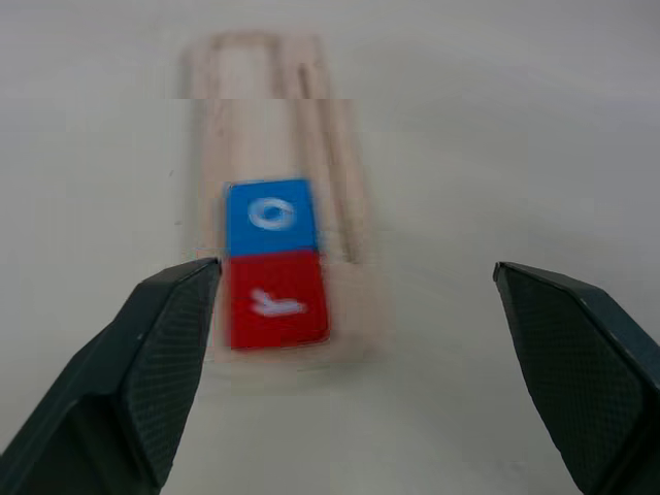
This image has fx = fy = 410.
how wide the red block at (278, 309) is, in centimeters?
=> 3.1 centimeters.
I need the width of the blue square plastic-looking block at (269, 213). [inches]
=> 1.3 inches.
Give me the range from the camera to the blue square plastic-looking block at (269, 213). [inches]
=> 6.0 inches.
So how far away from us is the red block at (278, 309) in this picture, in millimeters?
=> 132 millimeters.
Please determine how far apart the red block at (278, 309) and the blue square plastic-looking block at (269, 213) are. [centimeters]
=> 3.9 centimeters.
